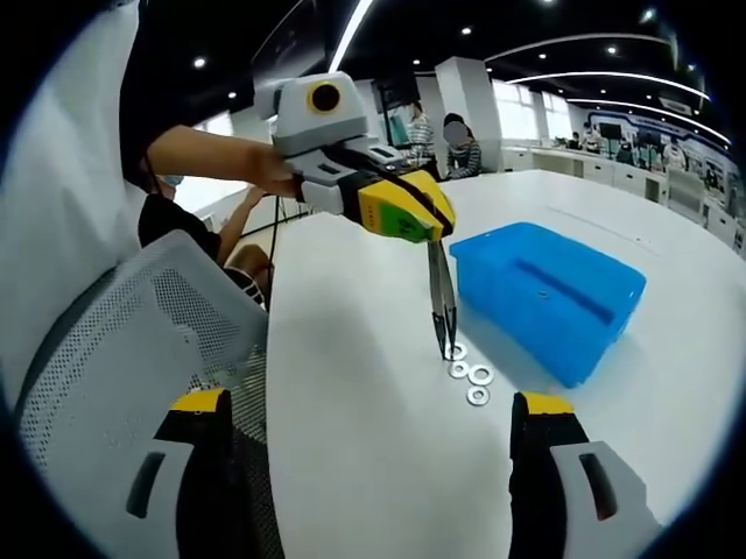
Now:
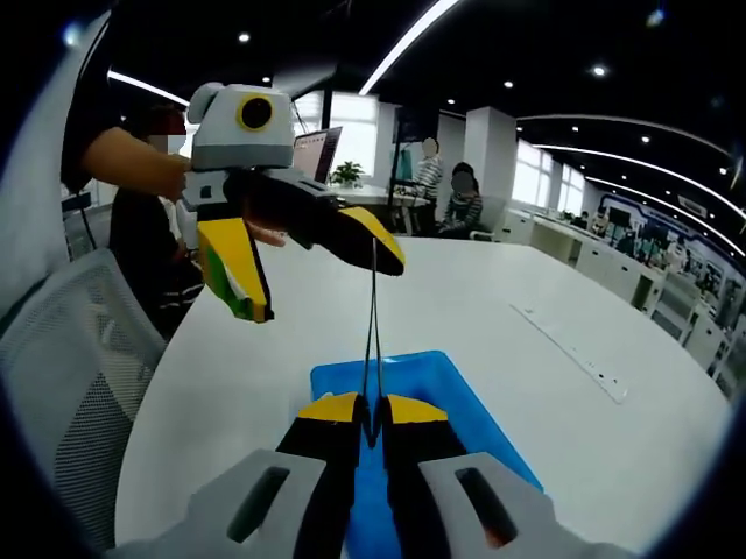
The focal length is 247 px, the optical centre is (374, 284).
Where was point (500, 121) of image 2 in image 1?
[469, 67]
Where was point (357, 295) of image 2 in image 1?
hidden
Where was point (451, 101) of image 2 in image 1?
[416, 62]
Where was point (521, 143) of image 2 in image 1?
[495, 83]
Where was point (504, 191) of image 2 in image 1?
[494, 132]
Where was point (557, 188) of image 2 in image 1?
[543, 117]
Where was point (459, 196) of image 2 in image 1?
[456, 146]
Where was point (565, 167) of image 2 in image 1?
[545, 95]
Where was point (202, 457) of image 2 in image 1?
[372, 372]
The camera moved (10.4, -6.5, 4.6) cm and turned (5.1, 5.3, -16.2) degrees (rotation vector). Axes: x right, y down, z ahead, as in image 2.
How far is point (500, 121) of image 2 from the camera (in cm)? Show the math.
Match in image 1: (469, 67)
Lens distortion: too large to triangulate
Estimated depth: about 318.5 cm
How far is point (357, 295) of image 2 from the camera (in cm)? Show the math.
Match in image 1: hidden, so can't triangulate
Estimated depth: about 41.3 cm
